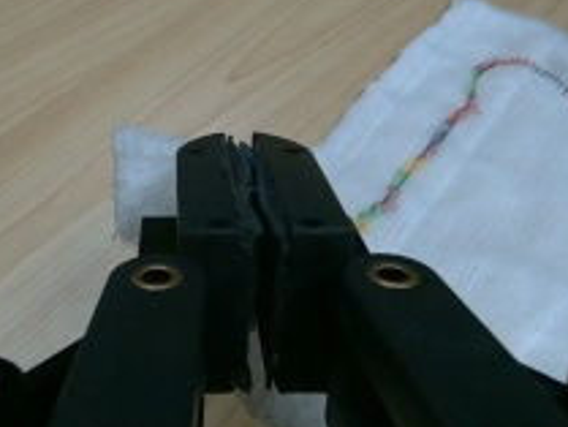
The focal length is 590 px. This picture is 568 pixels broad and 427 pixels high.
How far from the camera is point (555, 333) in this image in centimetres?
18.6

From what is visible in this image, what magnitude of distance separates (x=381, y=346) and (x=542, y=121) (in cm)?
19.2

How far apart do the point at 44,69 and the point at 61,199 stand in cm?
6.2

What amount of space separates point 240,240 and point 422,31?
199mm

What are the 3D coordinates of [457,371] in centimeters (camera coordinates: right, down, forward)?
(1.7, 1.6, 6.3)

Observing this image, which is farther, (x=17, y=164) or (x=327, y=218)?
(x=17, y=164)

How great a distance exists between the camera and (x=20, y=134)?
0.20m

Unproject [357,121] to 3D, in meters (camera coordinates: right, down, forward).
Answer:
(0.026, -0.034, 0.222)

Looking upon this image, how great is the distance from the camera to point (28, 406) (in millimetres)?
58

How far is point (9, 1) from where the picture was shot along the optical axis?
233mm

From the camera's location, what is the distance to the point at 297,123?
0.22 m

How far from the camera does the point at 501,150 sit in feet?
0.73

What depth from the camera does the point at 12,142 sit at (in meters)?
0.20

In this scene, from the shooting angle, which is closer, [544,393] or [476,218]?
[544,393]

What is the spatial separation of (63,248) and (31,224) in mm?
15

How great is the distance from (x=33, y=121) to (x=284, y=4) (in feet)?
0.39

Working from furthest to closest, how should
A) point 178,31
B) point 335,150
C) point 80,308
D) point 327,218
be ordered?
point 178,31, point 335,150, point 80,308, point 327,218

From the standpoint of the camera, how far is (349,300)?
7.6 centimetres

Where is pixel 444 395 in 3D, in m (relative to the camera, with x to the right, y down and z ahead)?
(0.015, 0.017, 0.060)

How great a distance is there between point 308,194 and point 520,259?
128 millimetres

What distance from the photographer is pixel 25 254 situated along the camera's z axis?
0.17 meters

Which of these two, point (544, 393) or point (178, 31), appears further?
point (178, 31)

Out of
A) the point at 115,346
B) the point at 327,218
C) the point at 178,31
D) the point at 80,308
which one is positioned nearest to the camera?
the point at 115,346
